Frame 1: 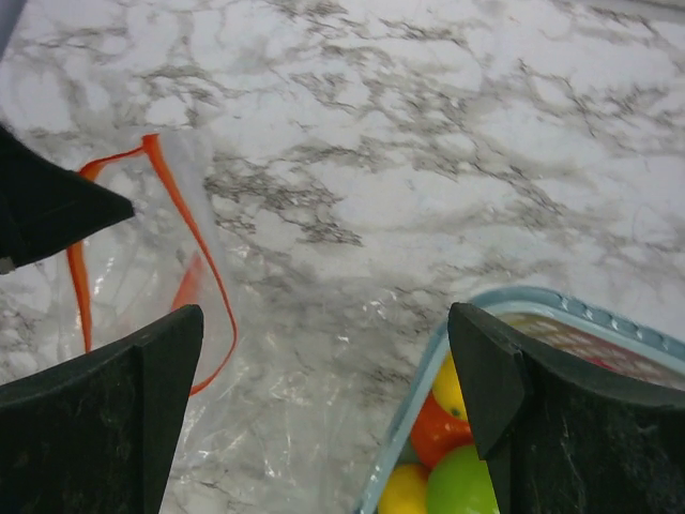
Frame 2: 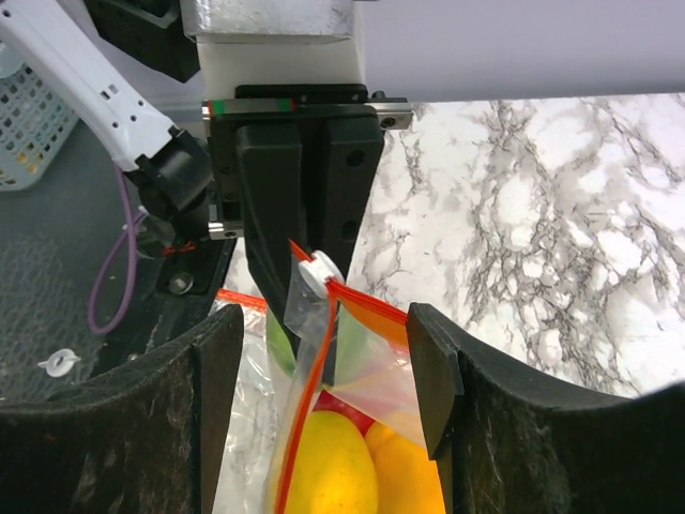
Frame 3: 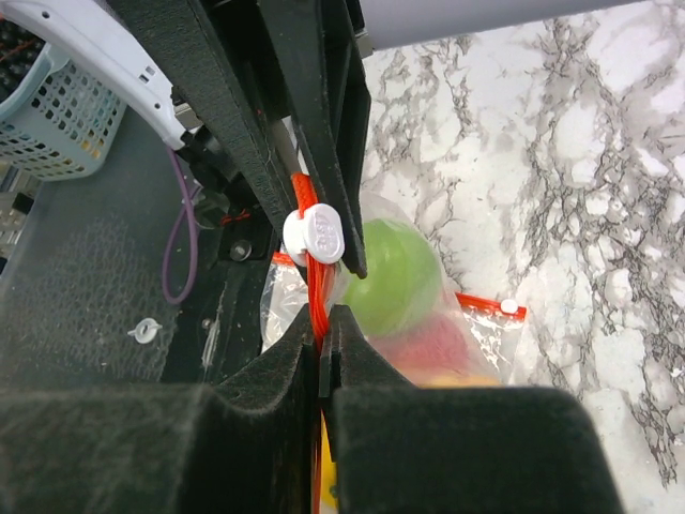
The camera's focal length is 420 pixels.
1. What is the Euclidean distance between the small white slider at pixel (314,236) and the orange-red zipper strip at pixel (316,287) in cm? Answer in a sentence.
As the crow flies, the small white slider at pixel (314,236) to the orange-red zipper strip at pixel (316,287) is 1.6 centimetres.
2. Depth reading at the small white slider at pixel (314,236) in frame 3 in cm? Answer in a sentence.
The range from the camera to the small white slider at pixel (314,236) in frame 3 is 10.7 centimetres.
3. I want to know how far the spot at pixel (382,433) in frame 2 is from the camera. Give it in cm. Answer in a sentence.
From the lens, the spot at pixel (382,433) in frame 2 is about 26.3 centimetres away.
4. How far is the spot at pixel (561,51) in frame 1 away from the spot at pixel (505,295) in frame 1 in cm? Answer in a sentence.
The direct distance between the spot at pixel (561,51) in frame 1 and the spot at pixel (505,295) in frame 1 works out to 33.6 centimetres.
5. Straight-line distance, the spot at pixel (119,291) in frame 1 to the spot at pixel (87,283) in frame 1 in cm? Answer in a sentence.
Going straight from the spot at pixel (119,291) in frame 1 to the spot at pixel (87,283) in frame 1 covers 4.3 centimetres.
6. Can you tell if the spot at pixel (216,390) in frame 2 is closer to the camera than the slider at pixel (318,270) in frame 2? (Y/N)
Y
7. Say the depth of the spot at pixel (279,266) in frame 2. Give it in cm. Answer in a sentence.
The spot at pixel (279,266) in frame 2 lies at roughly 17.6 centimetres from the camera.
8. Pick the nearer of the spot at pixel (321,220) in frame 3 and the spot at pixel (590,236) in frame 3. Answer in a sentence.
The spot at pixel (321,220) in frame 3 and the spot at pixel (590,236) in frame 3 differ in depth, and the closer of them is the spot at pixel (321,220) in frame 3.
